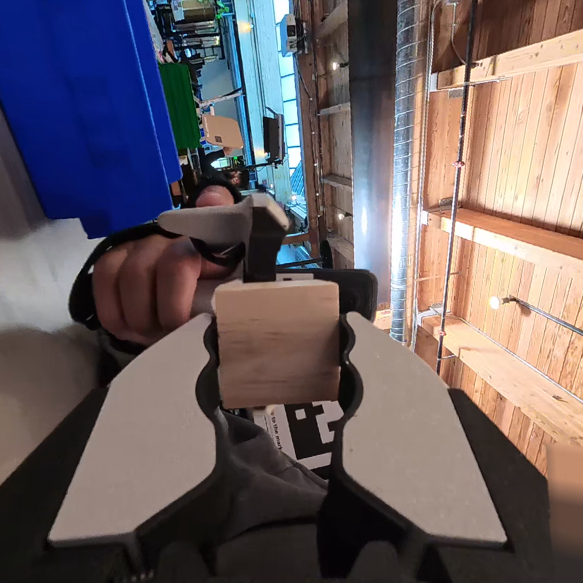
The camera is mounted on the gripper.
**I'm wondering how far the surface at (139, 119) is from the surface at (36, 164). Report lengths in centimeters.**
Around 9 cm, point to point.

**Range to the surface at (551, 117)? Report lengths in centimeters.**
It's 321 cm away.

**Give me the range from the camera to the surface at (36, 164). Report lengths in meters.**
I'd say 0.30 m.

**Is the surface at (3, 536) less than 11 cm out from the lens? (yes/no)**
yes

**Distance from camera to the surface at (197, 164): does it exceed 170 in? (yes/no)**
no

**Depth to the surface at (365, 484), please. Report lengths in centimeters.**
The camera is 7 cm from the surface at (365, 484).

